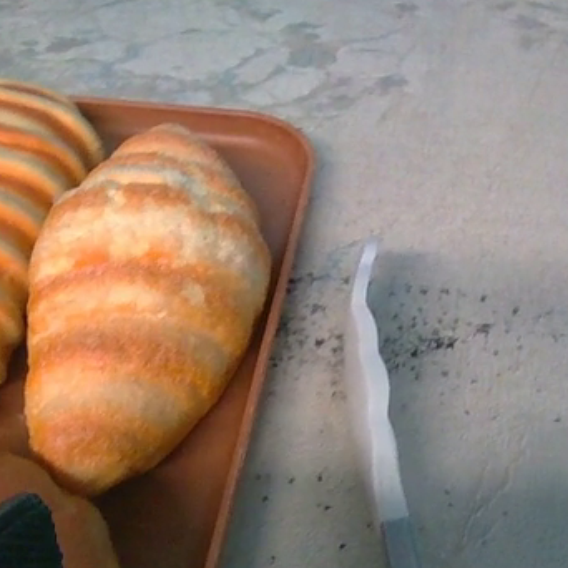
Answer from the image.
Can u tell how long the croissant is
Use centimetres.
That's around 9.6 centimetres.

I need the width of the croissant. Use centimetres.
6.6 centimetres, roughly.

